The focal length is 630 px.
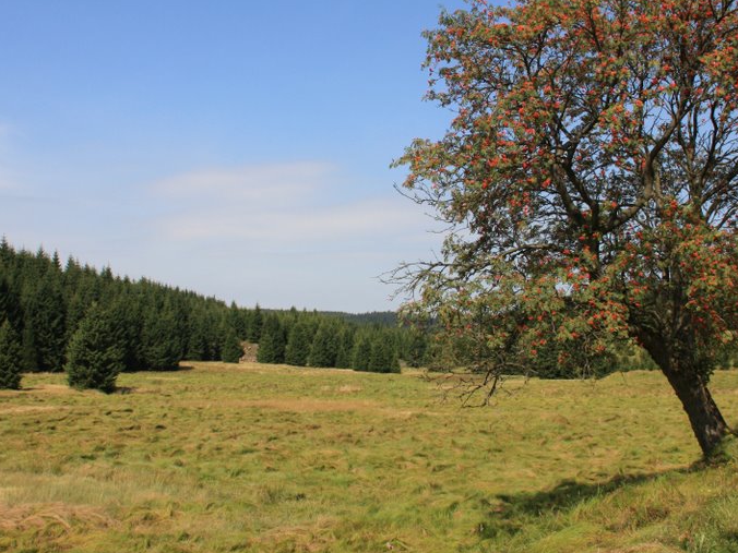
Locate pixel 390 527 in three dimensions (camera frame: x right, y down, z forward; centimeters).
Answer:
(46, 544, 1367)

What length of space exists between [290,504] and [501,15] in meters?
12.5

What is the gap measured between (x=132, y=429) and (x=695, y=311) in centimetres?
2542

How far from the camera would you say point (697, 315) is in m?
11.2

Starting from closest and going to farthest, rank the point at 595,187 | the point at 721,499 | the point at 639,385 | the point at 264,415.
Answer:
the point at 721,499 → the point at 595,187 → the point at 264,415 → the point at 639,385

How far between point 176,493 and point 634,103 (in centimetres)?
1462

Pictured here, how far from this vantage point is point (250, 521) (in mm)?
14348

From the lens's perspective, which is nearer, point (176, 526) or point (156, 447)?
point (176, 526)

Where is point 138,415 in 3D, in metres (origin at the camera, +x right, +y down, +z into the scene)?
(-12.89, 7.73, 35.00)

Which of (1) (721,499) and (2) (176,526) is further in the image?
(2) (176,526)

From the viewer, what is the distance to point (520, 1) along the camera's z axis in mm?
11566

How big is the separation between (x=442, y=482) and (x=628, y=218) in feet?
33.6

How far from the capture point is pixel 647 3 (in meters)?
11.0

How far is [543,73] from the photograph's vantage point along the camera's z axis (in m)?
11.4

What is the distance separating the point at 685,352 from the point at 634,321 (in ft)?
4.79

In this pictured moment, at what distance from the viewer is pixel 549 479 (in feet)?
59.0

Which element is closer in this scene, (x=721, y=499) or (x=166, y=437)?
(x=721, y=499)

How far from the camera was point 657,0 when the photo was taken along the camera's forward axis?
1093 centimetres

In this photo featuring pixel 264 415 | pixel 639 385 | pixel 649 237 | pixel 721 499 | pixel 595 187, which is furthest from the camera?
pixel 639 385

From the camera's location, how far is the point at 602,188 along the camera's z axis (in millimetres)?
12219

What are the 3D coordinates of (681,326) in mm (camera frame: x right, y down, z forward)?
(5787, 925, 11621)

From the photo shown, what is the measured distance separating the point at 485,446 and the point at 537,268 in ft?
50.4

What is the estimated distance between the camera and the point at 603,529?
31.0 feet
